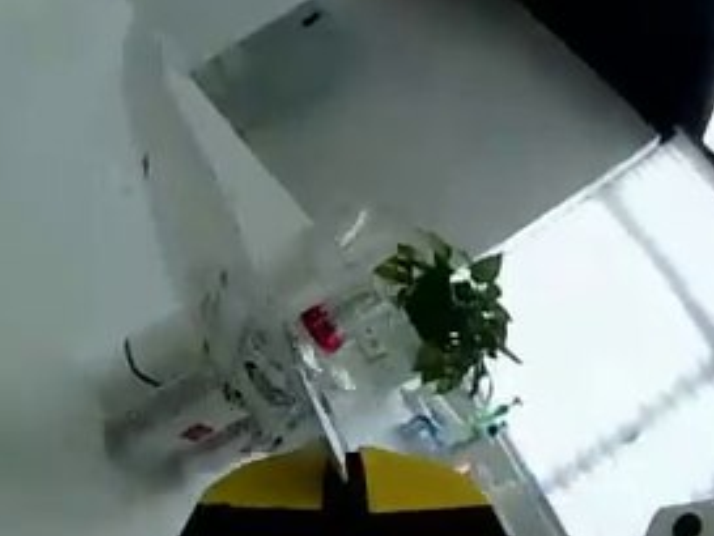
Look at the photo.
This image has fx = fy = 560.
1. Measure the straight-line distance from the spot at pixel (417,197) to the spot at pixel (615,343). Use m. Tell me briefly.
Just about 1.3 meters.
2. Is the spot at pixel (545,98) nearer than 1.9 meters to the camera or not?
no
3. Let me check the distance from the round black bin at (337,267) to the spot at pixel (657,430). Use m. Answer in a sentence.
I can't tell, because I don't see any round black bin.
